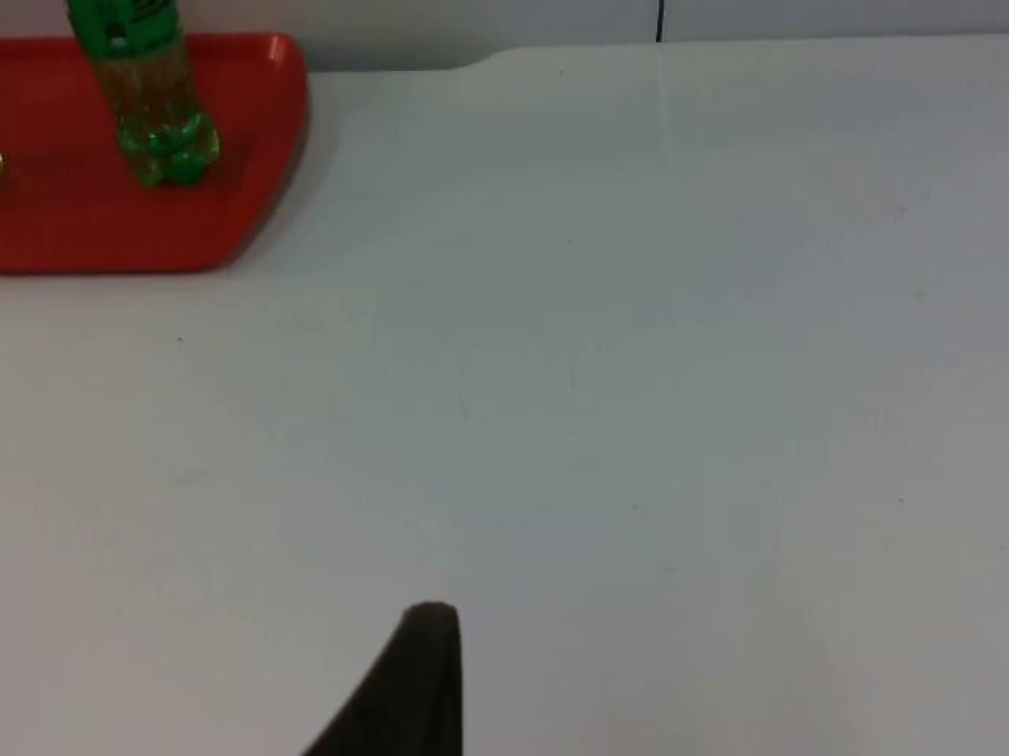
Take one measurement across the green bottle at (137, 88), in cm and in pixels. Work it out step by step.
Actual size: about 5.2 cm
Endpoints: (107, 99), (189, 72)
Size in pixels = sqrt((189 - 107)^2 + (99 - 72)^2) = 86 px
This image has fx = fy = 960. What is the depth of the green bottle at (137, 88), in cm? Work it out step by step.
Distance = focal length * actual size / size in pixels = 960 * 5.2 / 86 = 58.0 cm
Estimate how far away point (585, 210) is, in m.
0.603
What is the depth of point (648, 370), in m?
0.515
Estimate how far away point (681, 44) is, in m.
0.717
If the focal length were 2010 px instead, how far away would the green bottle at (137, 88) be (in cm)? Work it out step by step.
Distance = focal length * actual size / size in pixels = 2010 * 5.2 / 86 = 121.5 cm
